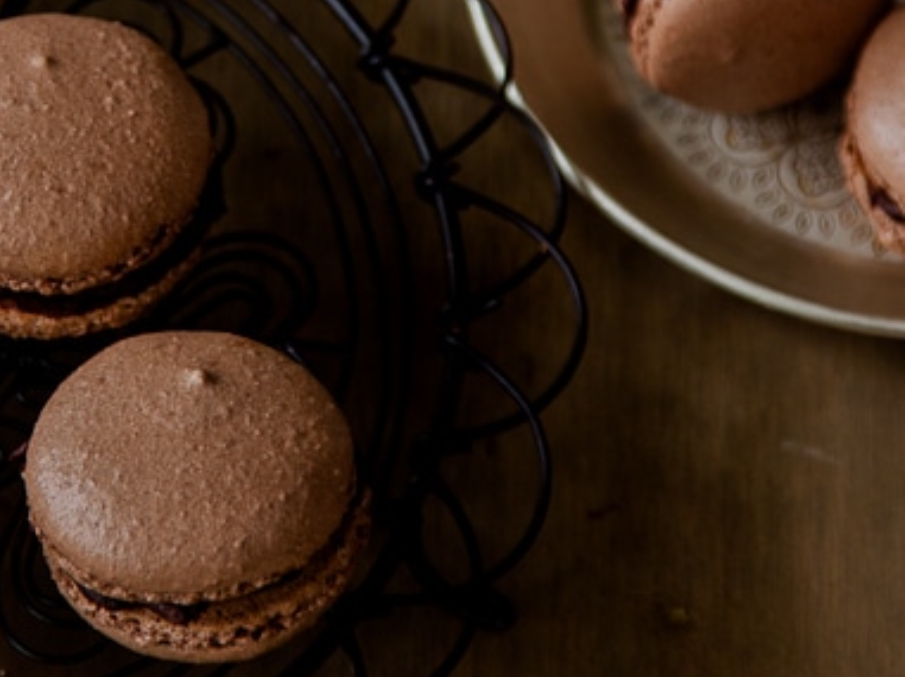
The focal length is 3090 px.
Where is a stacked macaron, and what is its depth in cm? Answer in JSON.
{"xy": [195, 495], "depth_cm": 39.5}
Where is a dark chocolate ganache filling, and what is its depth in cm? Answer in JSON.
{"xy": [46, 298], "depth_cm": 41.6}
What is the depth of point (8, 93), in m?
0.416
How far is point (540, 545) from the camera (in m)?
0.446
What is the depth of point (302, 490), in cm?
39.7
